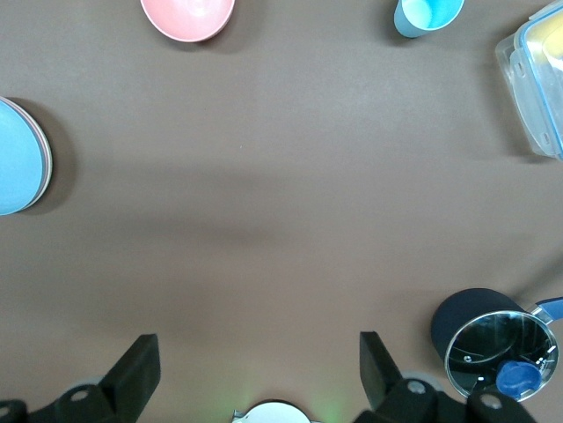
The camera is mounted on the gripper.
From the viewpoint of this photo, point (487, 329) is 22.3 inches away.
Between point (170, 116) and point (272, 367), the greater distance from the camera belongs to point (272, 367).
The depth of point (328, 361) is 25.3 inches.
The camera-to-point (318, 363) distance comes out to 25.4 inches.
